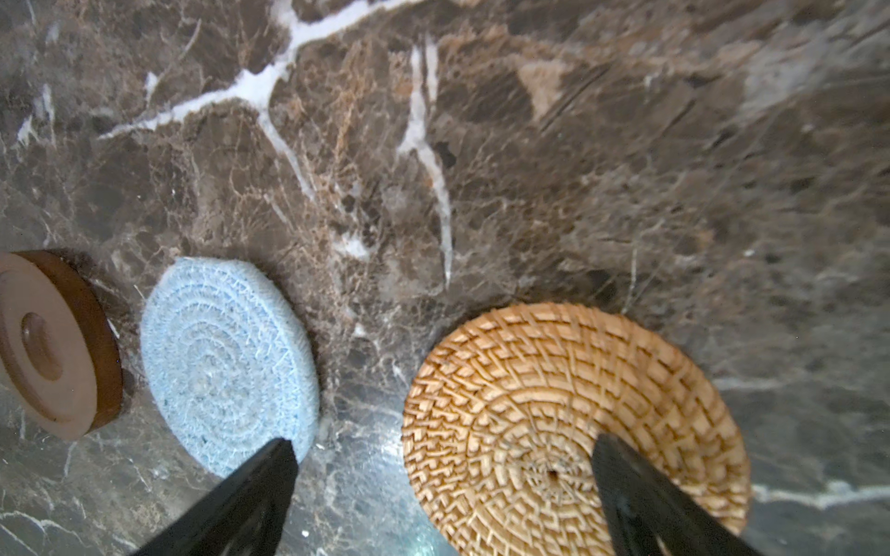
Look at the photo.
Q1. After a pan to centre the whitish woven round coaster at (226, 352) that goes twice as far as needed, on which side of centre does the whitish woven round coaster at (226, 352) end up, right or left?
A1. right

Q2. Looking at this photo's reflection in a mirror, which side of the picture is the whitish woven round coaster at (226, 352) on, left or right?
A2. right

